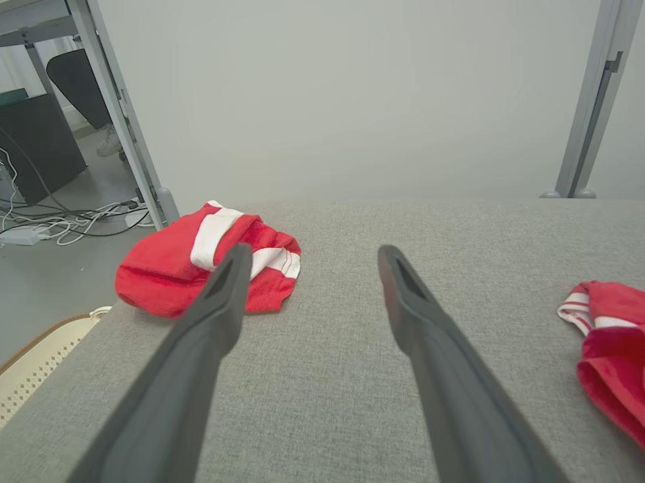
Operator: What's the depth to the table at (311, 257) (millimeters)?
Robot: It's about 345 millimeters away.
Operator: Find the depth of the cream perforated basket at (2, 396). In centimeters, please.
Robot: I'd say 52.8 centimeters.
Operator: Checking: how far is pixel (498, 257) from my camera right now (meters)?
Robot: The camera is 0.304 meters from pixel (498, 257).
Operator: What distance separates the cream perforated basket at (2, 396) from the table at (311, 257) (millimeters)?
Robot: It comes to 603 millimeters.
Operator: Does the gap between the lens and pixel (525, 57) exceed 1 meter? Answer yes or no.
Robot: no
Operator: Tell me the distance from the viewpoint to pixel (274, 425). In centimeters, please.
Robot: About 20.6 centimeters.
